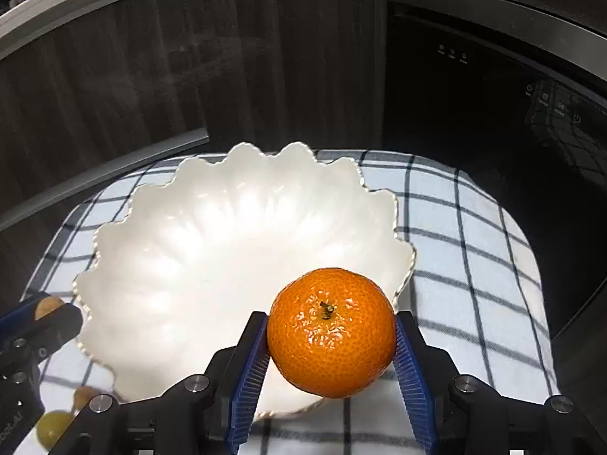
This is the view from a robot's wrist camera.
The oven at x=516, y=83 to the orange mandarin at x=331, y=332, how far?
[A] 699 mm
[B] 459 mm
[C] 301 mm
[B] 459 mm
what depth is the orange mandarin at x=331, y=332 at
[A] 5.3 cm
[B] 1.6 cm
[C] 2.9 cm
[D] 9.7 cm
[D] 9.7 cm
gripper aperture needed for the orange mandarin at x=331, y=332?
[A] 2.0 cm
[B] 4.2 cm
[B] 4.2 cm
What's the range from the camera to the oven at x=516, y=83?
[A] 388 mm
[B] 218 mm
[A] 388 mm
